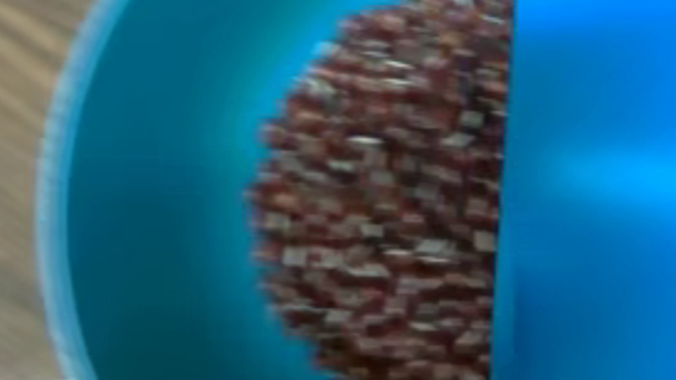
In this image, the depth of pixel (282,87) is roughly 220 millimeters.
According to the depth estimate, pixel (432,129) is 198 millimeters from the camera.
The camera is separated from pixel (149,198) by 194 millimeters.
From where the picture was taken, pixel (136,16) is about 177 millimeters away.
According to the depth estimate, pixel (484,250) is 193 millimeters from the camera.
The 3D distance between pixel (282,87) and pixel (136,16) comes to 51 millimeters.
